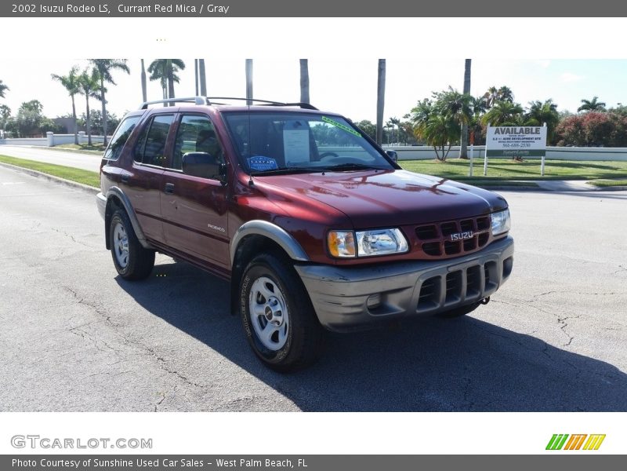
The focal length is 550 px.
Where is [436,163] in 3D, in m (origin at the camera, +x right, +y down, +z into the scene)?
(7.03, -4.08, 31.38)

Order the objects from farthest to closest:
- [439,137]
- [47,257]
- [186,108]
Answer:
1. [439,137]
2. [47,257]
3. [186,108]

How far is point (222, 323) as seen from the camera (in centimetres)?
489

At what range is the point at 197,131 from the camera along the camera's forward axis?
16.0 ft

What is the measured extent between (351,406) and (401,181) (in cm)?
183

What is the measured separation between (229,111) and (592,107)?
249ft

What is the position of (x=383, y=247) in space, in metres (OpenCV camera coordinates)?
(0.44, 0.08, 3.48)

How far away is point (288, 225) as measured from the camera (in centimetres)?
366

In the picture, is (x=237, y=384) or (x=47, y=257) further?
(x=47, y=257)

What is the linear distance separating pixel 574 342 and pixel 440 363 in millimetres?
1190

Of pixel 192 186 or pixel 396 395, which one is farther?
pixel 192 186

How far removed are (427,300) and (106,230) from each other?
430cm

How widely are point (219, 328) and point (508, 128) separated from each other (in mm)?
20139

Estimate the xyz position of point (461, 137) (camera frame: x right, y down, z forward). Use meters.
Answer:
(9.48, -6.26, 35.34)

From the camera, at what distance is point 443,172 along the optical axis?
24.3 metres

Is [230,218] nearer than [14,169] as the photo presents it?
Yes

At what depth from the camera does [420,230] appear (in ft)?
11.8

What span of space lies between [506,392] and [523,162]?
34426 millimetres

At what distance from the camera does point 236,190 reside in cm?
421

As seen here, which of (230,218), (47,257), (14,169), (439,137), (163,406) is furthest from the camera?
(439,137)

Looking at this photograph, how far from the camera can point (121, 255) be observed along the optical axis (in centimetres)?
633

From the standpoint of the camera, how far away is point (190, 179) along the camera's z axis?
4.75 metres

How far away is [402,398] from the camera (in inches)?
138
